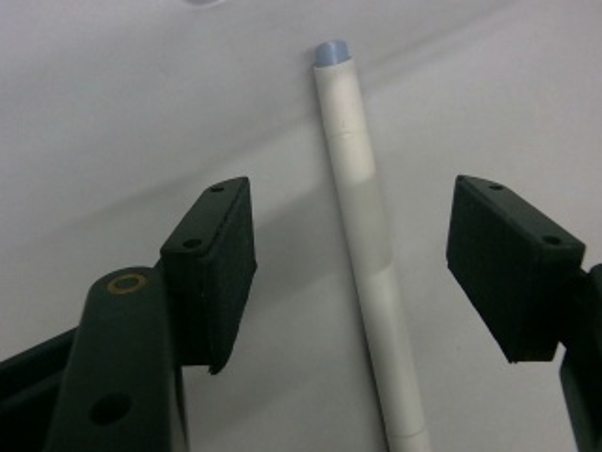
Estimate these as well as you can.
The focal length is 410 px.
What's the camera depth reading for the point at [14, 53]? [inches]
Approx. 4.7 in.

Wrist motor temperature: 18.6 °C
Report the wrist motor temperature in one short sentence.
The wrist motor temperature is 18.6 °C.

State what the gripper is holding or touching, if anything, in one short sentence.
The gripper is open and isn't holding or touching anything.

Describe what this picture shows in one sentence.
A white pen-like stick with a blue tip lies on a pale surface, seen between the two open dark jaws of a gripper.

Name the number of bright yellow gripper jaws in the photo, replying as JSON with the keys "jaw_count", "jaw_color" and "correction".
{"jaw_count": 2, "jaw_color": "black", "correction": "The gripper jaws are dark, close to black, not bright yellow."}

